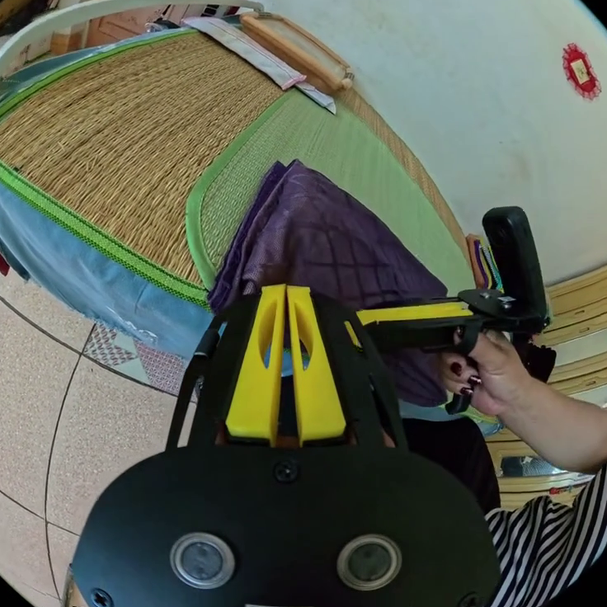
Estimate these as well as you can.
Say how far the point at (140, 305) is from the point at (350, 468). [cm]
Approximately 35.5 cm
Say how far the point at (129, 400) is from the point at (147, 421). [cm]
Approximately 12.5 cm
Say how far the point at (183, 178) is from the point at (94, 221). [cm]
Approximately 15.9 cm
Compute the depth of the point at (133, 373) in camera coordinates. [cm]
Approximately 85.5 cm
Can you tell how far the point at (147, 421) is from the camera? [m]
Approximately 0.834 m
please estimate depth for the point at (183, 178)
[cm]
Approximately 31.0 cm
